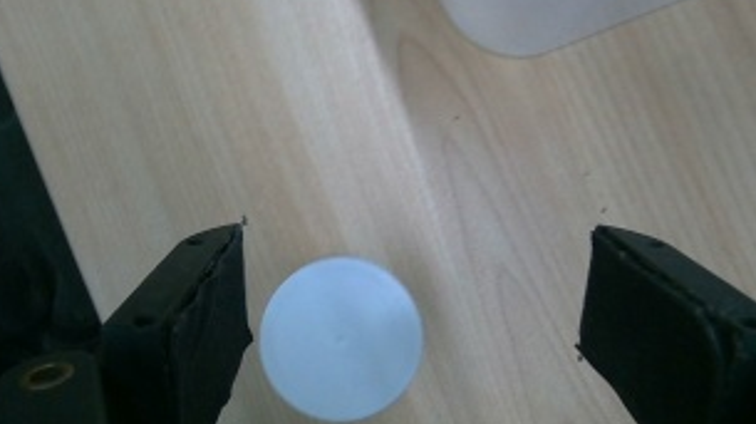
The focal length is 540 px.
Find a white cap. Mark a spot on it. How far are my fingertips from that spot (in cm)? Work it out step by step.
Where the fingertips would meet: pixel (410, 266), depth ≈ 11.2 cm
White cap: pixel (340, 338), depth ≈ 13.1 cm
Ahead = object depth − fingertip depth = 13.1 − 11.2 = 1.9 cm
Right of the fingertips ≈ -1.5 cm
Down from the fingertips ≈ 1.9 cm
Straight-line distance = √(ahead² + right² + down²) = √(1.9² + (-1.5)² + 1.9²) = 3.1 cm
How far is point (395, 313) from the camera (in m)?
0.131
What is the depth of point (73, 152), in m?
0.182
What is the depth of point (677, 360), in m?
0.074
